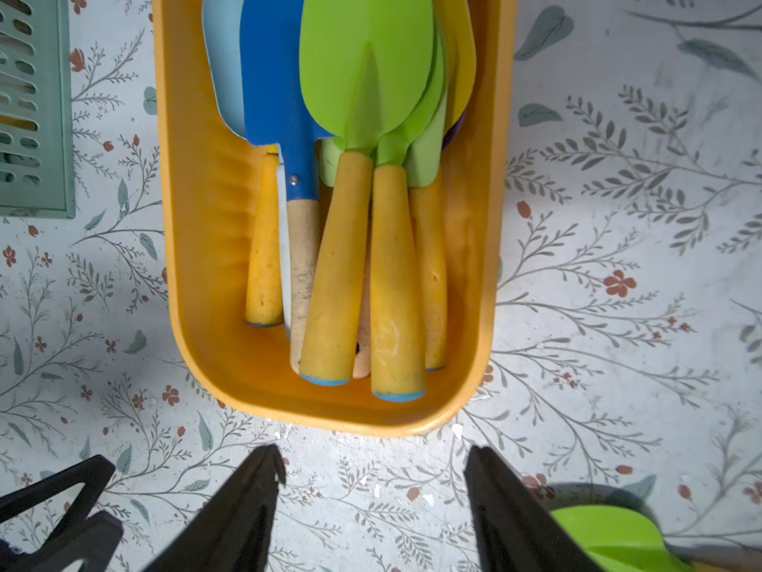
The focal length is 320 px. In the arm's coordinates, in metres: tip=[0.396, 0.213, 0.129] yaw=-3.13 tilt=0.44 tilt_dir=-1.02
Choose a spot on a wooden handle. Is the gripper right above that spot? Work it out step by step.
Wooden handle: pixel (397, 322)
Spot straight below the gripper: (402, 397)
Gap right in the picture ≈ -0.004 m
Gap up in the picture ≈ 0.029 m
Picture right, in the arm's axes = (cos(yaw), sin(yaw)) = (cos(-3.13), sin(-3.13)) = (-1.000, -0.012)
Picture up, in the arm's axes = (-sin(yaw), cos(yaw)) = (0.012, -1.000)
Move = gap right · picture right + gap up · picture up = -0.004 · (-1.000, -0.012) + 0.029 · (0.012, -1.000) = (0.004, -0.029) m
Target = tip + move = (0.396, 0.213) + (0.004, -0.029) = (0.400, 0.184) m
Length of the move = √(0.004² + (-0.029)²) = 0.029 m
Lined up (within 0.02 m)? 0.029 ≥ 0.02, so no
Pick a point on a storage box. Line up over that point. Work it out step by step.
Storage box: pixel (235, 356)
Spot straight below the gripper: (402, 397)
Gap right in the picture ≈ -0.106 m
Gap up in the picture ≈ -0.001 m
Picture right, in the arm's axes = (cos(yaw), sin(yaw)) = (cos(-3.13), sin(-3.13)) = (-1.000, -0.012)
Picture up, in the arm's axes = (-sin(yaw), cos(yaw)) = (0.012, -1.000)
Move = gap right · picture right + gap up · picture up = -0.106 · (-1.000, -0.012) + (-0.001) · (0.012, -1.000) = (0.106, 0.002) m
Target = tip + move = (0.396, 0.213) + (0.106, 0.002) = (0.502, 0.215) m
Length of the move = √(0.106² + 0.002²) = 0.106 m
Already lined up (within 0.02 m)? 0.106 ≥ 0.02, so no
